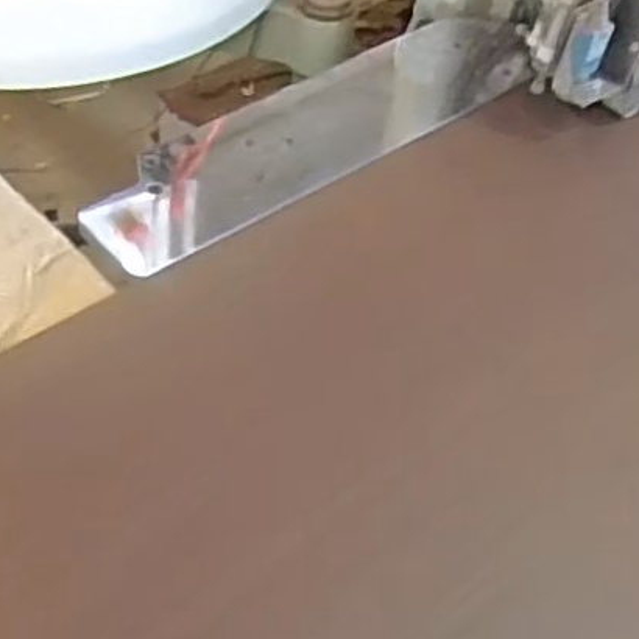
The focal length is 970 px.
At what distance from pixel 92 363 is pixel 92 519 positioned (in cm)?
13.4

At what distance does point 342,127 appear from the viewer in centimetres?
129.9

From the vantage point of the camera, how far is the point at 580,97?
980 millimetres

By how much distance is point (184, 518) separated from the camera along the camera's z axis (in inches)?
26.15

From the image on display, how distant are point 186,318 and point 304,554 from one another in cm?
22.0

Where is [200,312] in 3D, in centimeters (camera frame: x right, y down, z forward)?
(-9.8, -0.5, 78.1)

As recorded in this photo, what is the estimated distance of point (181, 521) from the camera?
2.175 ft

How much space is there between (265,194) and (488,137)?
231 millimetres

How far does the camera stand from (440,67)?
1.234m

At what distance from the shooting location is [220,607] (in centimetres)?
64.9

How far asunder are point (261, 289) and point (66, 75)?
0.462 meters

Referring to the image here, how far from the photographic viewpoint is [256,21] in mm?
1220

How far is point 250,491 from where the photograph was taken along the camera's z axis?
0.678 metres

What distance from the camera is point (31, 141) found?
7.789 ft

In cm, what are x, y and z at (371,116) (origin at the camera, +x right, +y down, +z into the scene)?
(6.2, -25.9, 128.3)

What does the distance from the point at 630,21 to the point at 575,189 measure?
0.168 metres

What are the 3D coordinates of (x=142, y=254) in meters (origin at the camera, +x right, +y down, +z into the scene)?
(-0.255, -0.091, 1.375)
